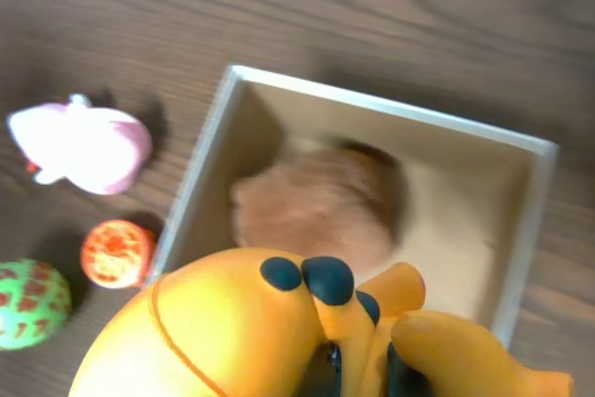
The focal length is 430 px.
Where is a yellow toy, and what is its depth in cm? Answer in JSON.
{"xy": [195, 381], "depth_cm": 7.8}
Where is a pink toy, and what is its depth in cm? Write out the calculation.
Location: (84, 144)
Endpoints: (10, 130), (148, 154)
Size in pixels = √((148 − 10)² + (154 − 130)²) = 140 px
Physical size ≈ 10.8 cm
Distance = focal length × physical size ÷ size in pixels = 430 × 10.8 ÷ 140 = 33.2 cm
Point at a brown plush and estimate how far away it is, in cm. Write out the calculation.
Location: (317, 205)
Endpoints: (233, 198), (395, 214)
Size in pixels = √((395 − 233)² + (214 − 198)²) = 163 px
Physical size ≈ 10.4 cm
Distance = focal length × physical size ÷ size in pixels = 430 × 10.4 ÷ 163 = 27.4 cm
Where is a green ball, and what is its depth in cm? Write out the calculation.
Location: (15, 302)
Endpoints: (13, 262), (13, 349)
Size in pixels = 349 − 262 = 87 px
Physical size ≈ 6.1 cm
Distance = focal length × physical size ÷ size in pixels = 430 × 6.1 ÷ 87 = 30.1 cm
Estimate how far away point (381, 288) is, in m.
0.118
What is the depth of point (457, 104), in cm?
33.5
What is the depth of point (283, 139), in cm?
33.1
